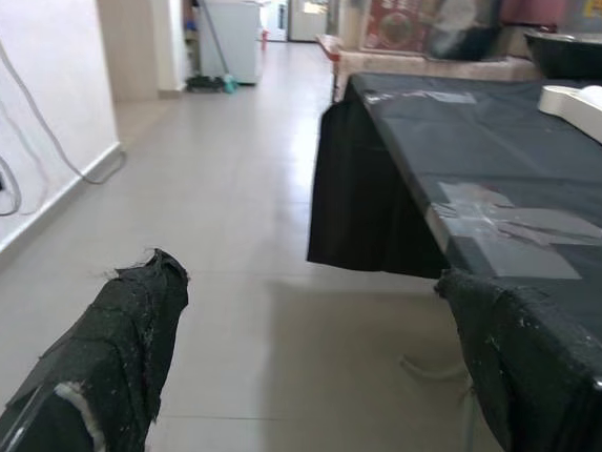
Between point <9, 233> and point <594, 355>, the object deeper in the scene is point <9, 233>.
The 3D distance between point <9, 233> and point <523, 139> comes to 58.5 inches.
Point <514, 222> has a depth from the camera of 13.4 inches.
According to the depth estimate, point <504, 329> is 3.2 inches from the camera.
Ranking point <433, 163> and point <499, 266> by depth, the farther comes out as point <433, 163>.
